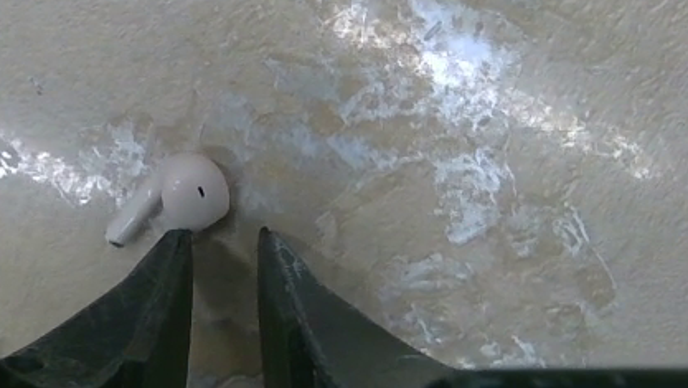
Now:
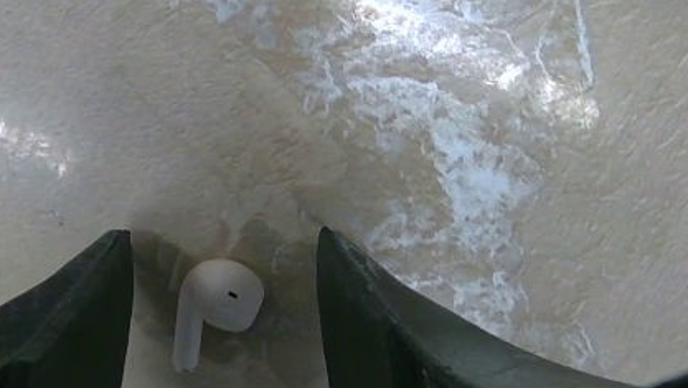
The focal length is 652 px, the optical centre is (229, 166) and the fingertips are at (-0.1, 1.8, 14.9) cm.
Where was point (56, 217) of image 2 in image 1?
[35, 86]
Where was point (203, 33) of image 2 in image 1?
out of view
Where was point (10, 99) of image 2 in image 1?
out of view
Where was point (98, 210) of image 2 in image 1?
[75, 79]
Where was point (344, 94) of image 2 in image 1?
out of view
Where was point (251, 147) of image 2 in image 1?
[226, 13]
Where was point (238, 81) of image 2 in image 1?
out of view
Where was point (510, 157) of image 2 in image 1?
[491, 23]
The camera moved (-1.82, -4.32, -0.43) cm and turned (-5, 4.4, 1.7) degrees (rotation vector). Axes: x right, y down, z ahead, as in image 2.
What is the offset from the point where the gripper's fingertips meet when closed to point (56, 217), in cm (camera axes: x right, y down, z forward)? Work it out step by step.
Match in image 1: (35, 86)
Lens distortion: small
With the camera's turn undone = (35, 86) rotated by (5, -4.4, -1.7) degrees = (-27, 31)
Shift in y = 31 - 217 = -186 px
Pixels from centre = 31 - 166 = -135 px
Depth = (focal length * move down - pixels from centre * move ahead) / shift = (652 * (-4.32) - (-135) * (-0.43)) / (-186) = (-2816.64 - 58.05) / (-186) = -2874.69 / (-186) = 15.5 cm
Right of the camera = (x - centre x) * depth / focal length = (56 - 229) * 15.5 / 652 = -4.1 cm
Down from the camera = (y - centre y) * depth / focal length = (217 - 166) * 15.5 / 652 = 1.2 cm
Offset = (right, down, depth) - fingertips = (-4.1, 1.2, 15.5) - (-0.1, 1.8, 14.9) = (-4.0, -0.6, 0.6) cm
Between the fingers? maybe
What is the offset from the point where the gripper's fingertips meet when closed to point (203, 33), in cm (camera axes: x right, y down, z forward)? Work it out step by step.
Match in image 1: out of view, so can't triangulate
Estimated depth: about 14.4 cm
Right of the camera = (x - centre x) * depth / focal length = (203 - 229) * 14.4 / 652 = -0.6 cm
Down from the camera = (y - centre y) * depth / focal length = (33 - 166) * 14.4 / 652 = -2.9 cm
Offset = (right, down, depth) - fingertips = (-0.6, -2.9, 14.4) - (-0.1, 1.8, 14.9) = (-0.5, -4.7, -0.5) cm
Between the fingers? no
